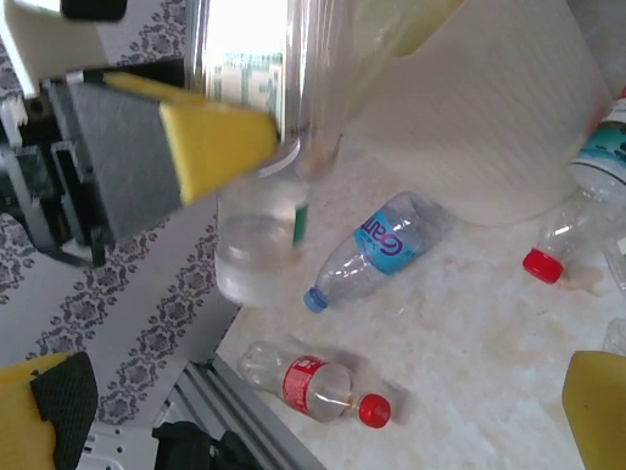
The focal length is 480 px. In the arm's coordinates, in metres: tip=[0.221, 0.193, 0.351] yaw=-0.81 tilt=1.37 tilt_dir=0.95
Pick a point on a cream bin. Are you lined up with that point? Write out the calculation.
Cream bin: pixel (509, 106)
Where the gripper would land if it went straight down: below the picture
Offset right in the picture ≈ 0.028 m
Offset up in the picture ≈ 0.296 m
Picture right, in the arm's axes = (cos(yaw), sin(yaw)) = (cos(-0.81), sin(-0.81)) = (0.689, -0.724)
Picture up, in the arm's axes = (-sin(yaw), cos(yaw)) = (0.724, 0.689)
Move = offset right * picture right + offset up * picture up = 0.028 * (0.689, -0.724) + 0.296 * (0.724, 0.689) = (0.234, 0.184) m
New position = tip + move = (0.221, 0.193) + (0.234, 0.184) = (0.455, 0.377) m
Distance to move = sqrt(0.234^2 + 0.184^2) = 0.298 m
Lined up (within 0.02 m)? 0.298 >= 0.02, so no
